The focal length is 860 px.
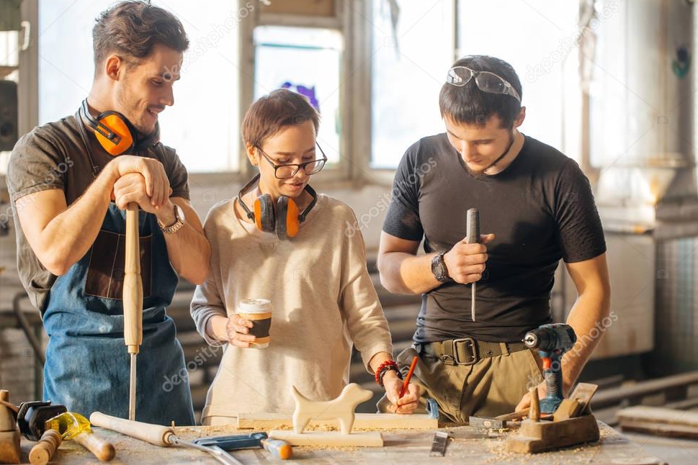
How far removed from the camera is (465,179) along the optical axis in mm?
2537

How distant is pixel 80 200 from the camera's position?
82.9 inches

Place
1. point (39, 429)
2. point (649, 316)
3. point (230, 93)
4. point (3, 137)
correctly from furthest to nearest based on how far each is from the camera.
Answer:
point (649, 316)
point (230, 93)
point (3, 137)
point (39, 429)

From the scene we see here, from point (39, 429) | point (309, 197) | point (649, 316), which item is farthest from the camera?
point (649, 316)

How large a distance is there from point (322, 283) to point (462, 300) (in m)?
0.43

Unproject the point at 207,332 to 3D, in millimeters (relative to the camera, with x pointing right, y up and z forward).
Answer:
(-388, -275, 2363)

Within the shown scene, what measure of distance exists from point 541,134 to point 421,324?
4.18 m

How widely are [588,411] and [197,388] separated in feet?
10.1

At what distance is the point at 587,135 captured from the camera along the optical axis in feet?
21.4

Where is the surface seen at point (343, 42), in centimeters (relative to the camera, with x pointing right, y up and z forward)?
(-4, 121, 553)

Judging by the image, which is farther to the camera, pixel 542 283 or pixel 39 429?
pixel 542 283

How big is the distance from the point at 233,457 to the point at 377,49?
4.13 m

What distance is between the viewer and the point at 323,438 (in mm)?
2063

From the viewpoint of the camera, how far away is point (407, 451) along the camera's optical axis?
2017 mm

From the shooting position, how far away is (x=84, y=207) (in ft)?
6.85

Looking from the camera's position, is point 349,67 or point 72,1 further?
point 349,67

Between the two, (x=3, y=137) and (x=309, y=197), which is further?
(x=3, y=137)

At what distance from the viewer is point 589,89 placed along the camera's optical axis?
6.44 meters

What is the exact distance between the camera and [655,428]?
567cm

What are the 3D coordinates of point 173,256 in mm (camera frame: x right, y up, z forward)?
(-464, -64, 2285)

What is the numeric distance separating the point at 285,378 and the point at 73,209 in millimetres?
716

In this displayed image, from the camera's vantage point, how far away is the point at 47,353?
2.33m

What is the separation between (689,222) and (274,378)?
4709 mm
